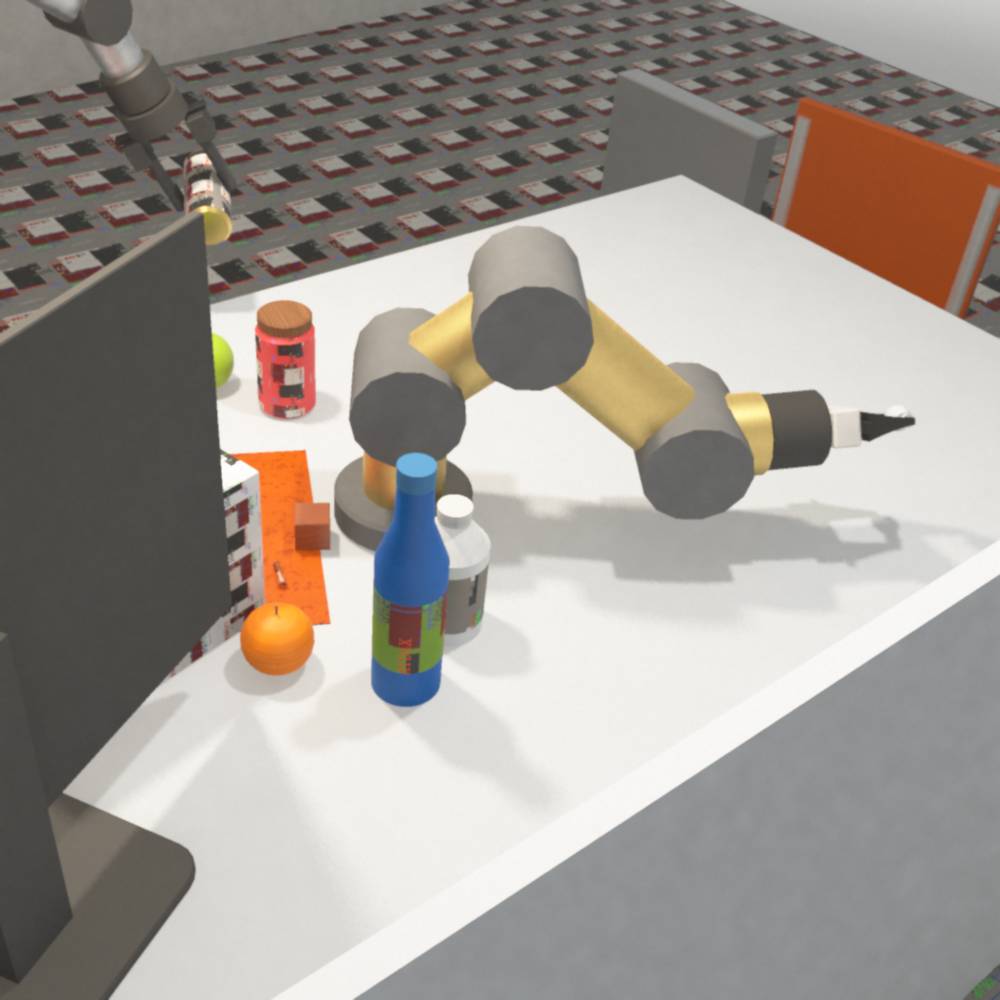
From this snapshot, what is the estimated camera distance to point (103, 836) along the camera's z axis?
88.3cm

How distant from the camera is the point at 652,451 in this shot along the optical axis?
3.586ft

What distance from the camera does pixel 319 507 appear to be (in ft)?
3.810

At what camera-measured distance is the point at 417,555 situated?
0.926 metres

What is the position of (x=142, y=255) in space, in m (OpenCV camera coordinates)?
(-0.212, -0.145, 0.720)

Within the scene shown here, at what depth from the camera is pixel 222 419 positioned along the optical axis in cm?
132.1

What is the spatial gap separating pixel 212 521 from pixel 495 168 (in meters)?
3.288

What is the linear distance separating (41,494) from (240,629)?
1.275 feet

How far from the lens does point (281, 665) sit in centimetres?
100.6

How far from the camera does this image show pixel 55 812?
0.896 metres

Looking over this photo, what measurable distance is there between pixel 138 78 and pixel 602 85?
3.681 meters

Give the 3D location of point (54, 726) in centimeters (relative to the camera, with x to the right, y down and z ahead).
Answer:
(-28.8, 14.7, 78.6)

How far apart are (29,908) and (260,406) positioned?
2.189ft

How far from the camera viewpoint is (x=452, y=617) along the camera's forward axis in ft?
3.466

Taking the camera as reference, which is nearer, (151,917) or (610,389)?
(151,917)

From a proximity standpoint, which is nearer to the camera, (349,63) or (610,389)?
(610,389)
